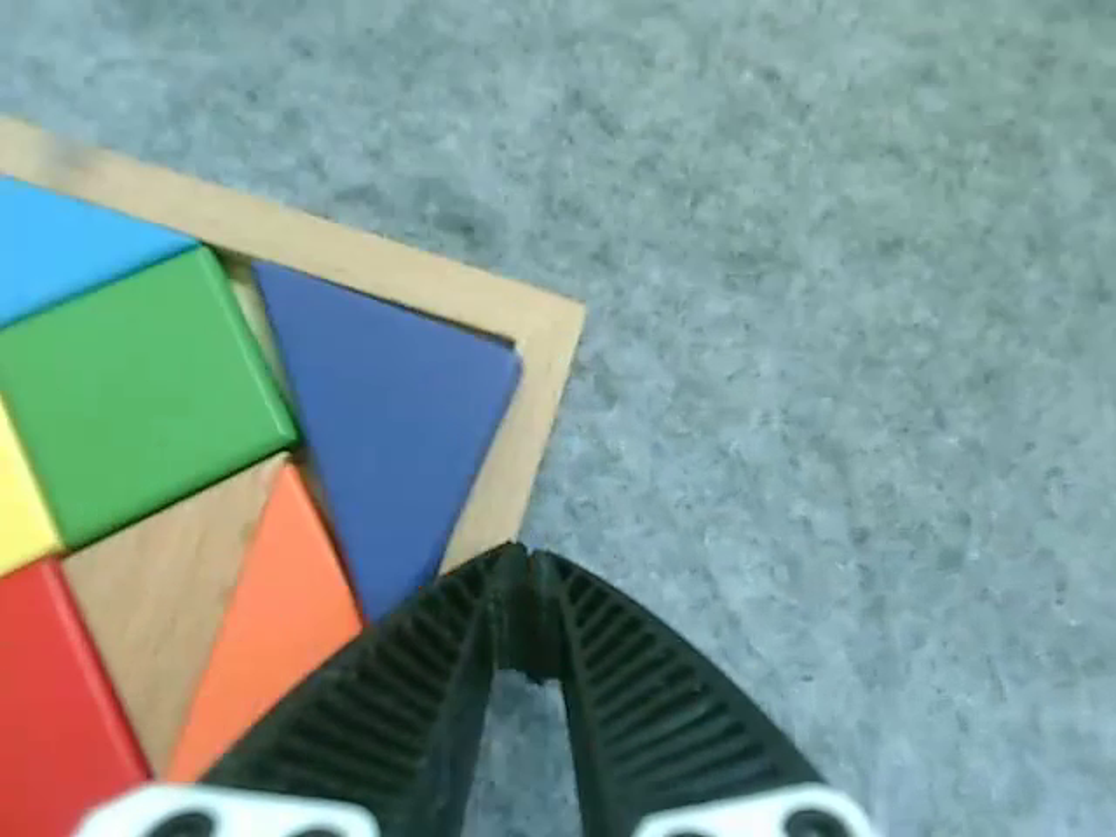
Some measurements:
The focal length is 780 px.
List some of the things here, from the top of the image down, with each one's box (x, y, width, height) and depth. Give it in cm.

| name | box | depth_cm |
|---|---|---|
| wooden puzzle tray | [0, 117, 584, 720] | 11.8 |
| blue triangle block | [0, 176, 195, 152] | 12.1 |
| green square block | [0, 248, 296, 300] | 11.8 |
| blue triangle block | [255, 263, 266, 358] | 12.2 |
| yellow block | [0, 401, 59, 176] | 11.2 |
| orange triangle block | [164, 464, 197, 317] | 11.4 |
| red block | [0, 560, 150, 277] | 10.7 |

